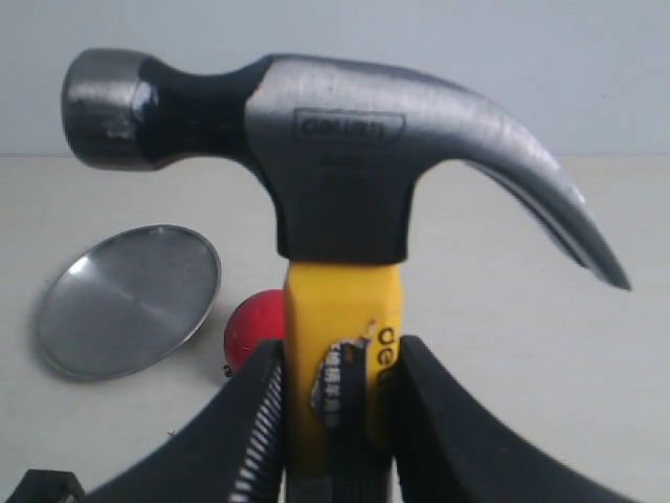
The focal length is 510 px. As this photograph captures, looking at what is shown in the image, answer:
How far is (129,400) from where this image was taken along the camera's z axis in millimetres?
508

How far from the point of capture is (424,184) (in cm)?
65.3

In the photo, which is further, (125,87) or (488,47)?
(488,47)

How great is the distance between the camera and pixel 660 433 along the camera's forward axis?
1.346 feet

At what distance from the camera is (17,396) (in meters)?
0.532

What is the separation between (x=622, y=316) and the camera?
485 millimetres

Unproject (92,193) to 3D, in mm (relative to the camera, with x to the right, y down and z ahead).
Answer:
(-347, -57, 750)

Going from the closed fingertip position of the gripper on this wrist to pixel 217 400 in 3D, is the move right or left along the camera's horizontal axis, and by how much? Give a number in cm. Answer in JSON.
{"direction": "left", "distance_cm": 2.1}

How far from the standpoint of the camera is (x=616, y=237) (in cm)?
54.9

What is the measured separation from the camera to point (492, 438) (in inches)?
3.00

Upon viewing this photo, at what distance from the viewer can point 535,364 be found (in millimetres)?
466

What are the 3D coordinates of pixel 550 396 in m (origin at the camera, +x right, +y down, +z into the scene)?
(0.185, 0.140, 0.444)

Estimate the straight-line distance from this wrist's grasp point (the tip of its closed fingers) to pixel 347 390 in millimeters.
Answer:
25

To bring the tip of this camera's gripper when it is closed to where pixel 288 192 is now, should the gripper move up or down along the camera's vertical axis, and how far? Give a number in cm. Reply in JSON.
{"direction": "up", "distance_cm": 4.0}

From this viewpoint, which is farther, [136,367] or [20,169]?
[20,169]

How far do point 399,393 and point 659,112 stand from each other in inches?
24.53

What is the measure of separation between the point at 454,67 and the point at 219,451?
58.2 centimetres

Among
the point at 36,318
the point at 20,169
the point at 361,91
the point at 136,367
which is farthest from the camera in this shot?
the point at 20,169

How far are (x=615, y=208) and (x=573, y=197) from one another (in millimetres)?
551

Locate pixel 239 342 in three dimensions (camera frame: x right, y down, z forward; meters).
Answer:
(-0.083, 0.097, 0.456)

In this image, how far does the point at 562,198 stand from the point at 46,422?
0.555 metres

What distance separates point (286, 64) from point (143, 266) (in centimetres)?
58.8

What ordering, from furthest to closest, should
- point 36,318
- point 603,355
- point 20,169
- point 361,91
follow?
point 20,169 → point 36,318 → point 603,355 → point 361,91

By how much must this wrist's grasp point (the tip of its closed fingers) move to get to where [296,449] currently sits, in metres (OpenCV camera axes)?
(-0.009, 0.008, -0.020)

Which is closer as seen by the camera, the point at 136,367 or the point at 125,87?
the point at 125,87

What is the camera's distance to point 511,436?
0.077 m
